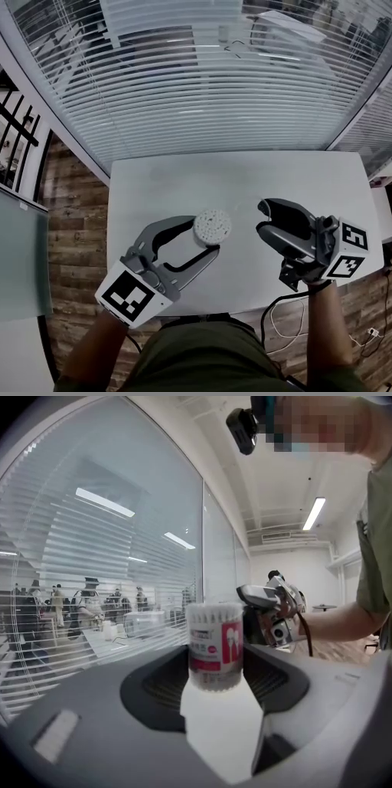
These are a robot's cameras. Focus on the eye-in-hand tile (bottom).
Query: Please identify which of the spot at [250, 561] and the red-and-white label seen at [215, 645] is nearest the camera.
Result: red-and-white label seen at [215, 645]
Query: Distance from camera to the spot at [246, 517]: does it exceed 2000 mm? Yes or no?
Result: Yes.
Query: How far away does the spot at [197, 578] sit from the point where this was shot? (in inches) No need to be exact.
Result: 30
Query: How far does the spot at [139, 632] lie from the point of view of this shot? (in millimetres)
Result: 425
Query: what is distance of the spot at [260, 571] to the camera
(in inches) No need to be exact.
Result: 131
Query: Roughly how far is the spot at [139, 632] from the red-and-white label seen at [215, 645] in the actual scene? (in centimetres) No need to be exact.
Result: 44
